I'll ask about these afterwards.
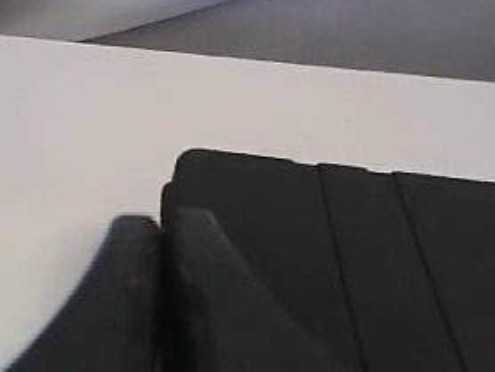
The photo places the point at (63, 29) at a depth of 37.1 in.
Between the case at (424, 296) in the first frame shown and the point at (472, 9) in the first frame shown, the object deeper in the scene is the point at (472, 9) in the first frame shown.
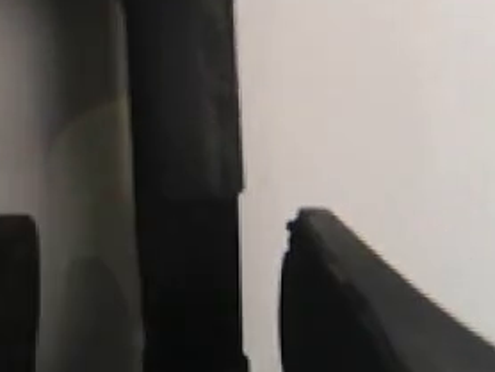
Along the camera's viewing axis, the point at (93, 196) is 5.6 in out.
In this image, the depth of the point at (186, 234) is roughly 4.3 in.
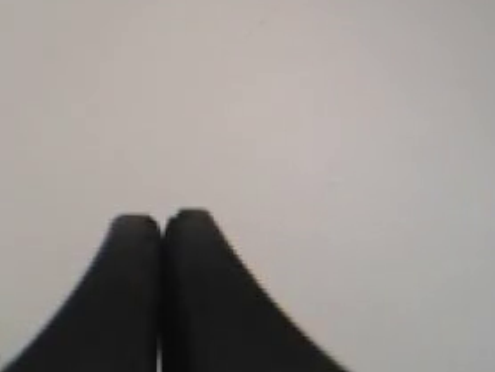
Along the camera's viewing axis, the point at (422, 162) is 11.8 in out.
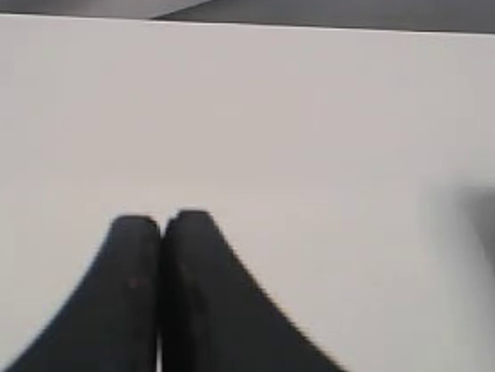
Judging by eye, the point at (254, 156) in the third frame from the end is 5.6 in from the camera.
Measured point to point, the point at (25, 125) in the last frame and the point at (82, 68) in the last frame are 3.4 in apart.
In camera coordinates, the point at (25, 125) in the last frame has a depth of 21.3 in.
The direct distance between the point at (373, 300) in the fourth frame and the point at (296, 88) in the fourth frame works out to 8.5 in.
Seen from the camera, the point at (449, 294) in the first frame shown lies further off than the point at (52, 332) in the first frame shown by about 11.6 in.
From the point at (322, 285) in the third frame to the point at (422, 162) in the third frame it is 2.1 in.
